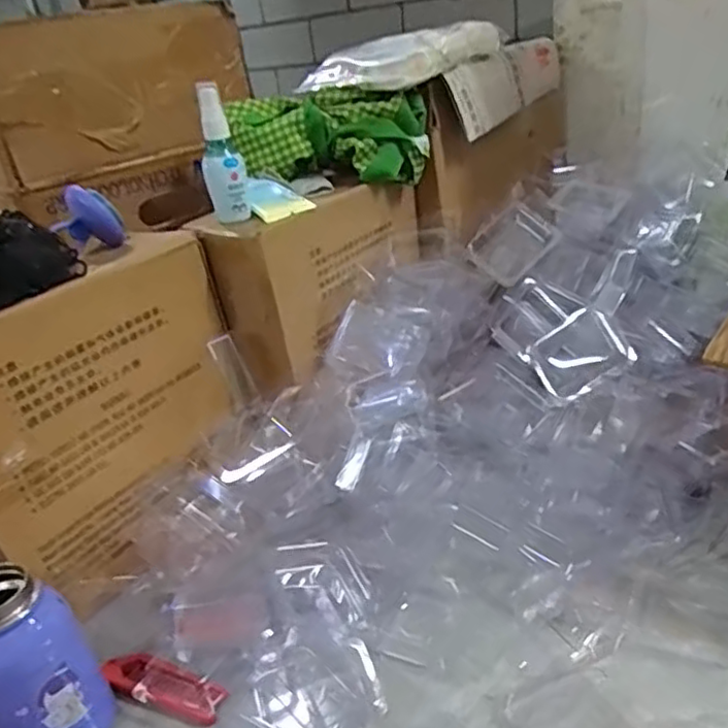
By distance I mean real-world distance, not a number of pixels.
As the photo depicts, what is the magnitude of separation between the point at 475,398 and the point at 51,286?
0.414m

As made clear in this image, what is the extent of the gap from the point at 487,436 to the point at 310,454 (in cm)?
20.0

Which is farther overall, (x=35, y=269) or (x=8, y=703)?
(x=35, y=269)

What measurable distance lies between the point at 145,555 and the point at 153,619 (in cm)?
10.3

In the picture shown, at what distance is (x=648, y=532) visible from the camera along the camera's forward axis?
56.8 centimetres

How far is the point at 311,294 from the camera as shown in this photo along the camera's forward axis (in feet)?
2.332

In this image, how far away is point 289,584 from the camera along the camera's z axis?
0.527 metres

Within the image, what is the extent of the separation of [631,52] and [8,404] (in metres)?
0.915

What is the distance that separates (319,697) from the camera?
48.1cm

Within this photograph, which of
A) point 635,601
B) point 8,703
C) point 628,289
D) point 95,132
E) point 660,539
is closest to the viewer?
point 8,703

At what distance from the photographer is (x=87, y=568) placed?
59.9cm

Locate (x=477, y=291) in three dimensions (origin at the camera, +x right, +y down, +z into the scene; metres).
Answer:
(0.125, -0.077, 0.735)

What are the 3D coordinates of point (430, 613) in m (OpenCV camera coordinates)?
(0.056, 0.207, 0.540)

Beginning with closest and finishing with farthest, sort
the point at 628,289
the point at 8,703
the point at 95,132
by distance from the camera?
the point at 8,703 < the point at 628,289 < the point at 95,132

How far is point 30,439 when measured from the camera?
0.545 meters

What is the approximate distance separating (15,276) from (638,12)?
2.831ft

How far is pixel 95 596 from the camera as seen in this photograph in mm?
589

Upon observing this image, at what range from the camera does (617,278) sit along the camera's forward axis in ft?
2.397

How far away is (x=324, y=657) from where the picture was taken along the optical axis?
500 millimetres

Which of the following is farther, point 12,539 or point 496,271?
point 496,271

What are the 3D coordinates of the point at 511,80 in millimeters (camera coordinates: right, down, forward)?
(191, -358, 886)

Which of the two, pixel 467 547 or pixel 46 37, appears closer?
pixel 467 547

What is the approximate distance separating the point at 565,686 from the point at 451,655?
9.0 centimetres
